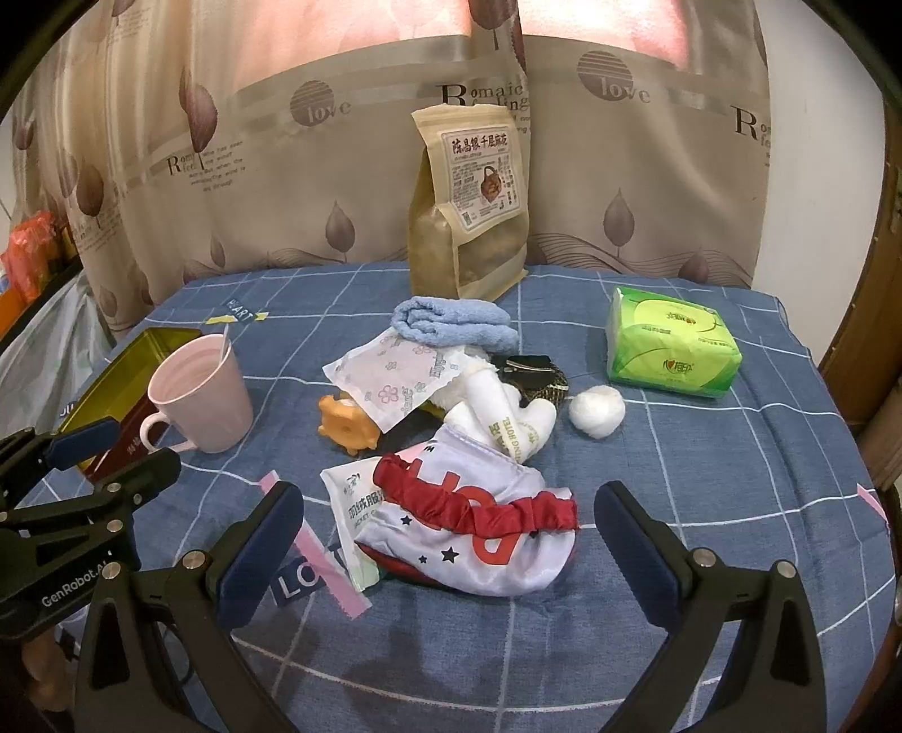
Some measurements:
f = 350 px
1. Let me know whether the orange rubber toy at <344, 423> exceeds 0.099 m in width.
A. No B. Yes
A. No
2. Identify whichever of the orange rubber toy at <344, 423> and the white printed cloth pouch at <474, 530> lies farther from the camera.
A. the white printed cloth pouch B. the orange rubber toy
B. the orange rubber toy
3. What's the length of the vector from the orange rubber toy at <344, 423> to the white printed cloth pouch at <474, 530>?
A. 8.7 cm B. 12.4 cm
B. 12.4 cm
